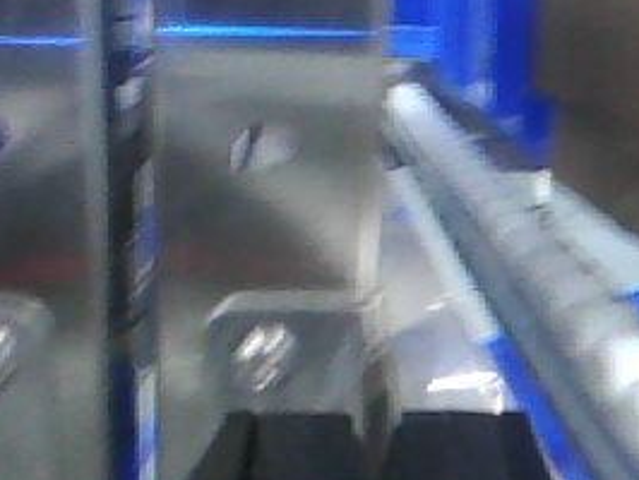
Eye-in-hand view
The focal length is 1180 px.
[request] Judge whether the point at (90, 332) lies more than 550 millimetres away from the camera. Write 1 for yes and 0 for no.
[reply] 0
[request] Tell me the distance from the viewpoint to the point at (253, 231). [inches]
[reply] 9.8 inches
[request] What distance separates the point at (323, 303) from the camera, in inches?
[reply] 10.0 inches
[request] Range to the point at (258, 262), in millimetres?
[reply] 249 millimetres
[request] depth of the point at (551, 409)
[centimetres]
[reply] 41.1 centimetres
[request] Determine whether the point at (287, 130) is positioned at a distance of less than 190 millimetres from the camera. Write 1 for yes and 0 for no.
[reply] 0
